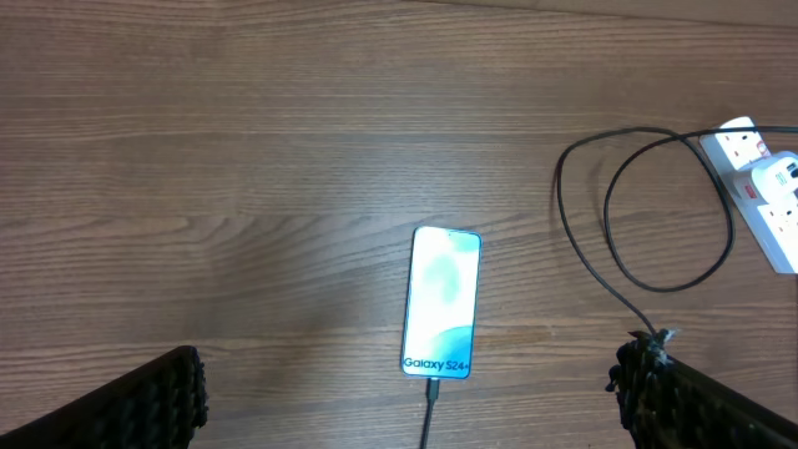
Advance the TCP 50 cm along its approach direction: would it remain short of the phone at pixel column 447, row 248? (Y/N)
N
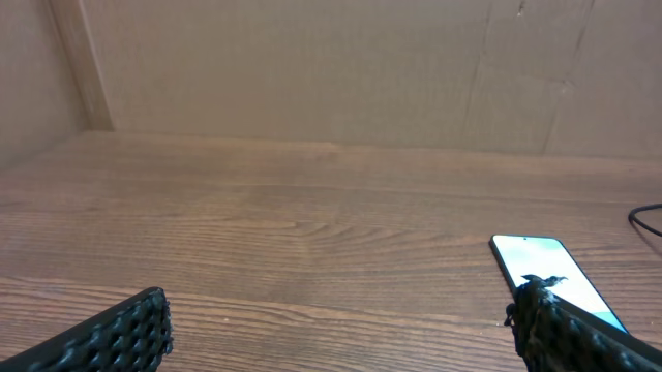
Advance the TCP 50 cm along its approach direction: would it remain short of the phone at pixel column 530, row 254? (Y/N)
N
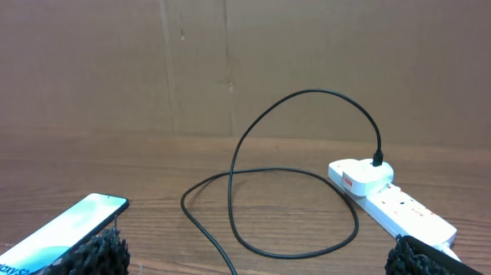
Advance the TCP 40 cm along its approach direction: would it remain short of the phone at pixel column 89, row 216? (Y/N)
N
